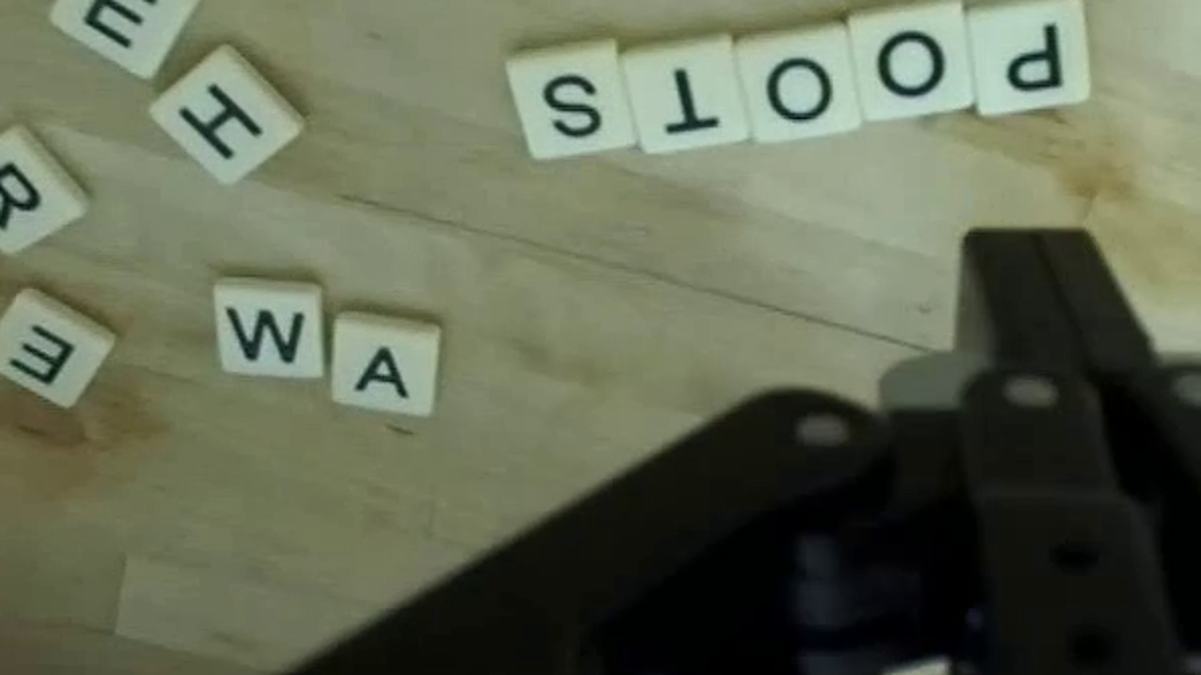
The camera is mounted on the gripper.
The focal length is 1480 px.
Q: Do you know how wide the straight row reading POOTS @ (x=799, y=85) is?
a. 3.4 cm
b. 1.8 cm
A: b
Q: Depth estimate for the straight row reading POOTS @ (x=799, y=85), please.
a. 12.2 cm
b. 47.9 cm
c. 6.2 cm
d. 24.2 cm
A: d
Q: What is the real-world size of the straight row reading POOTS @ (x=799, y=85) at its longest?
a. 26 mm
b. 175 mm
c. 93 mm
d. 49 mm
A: c
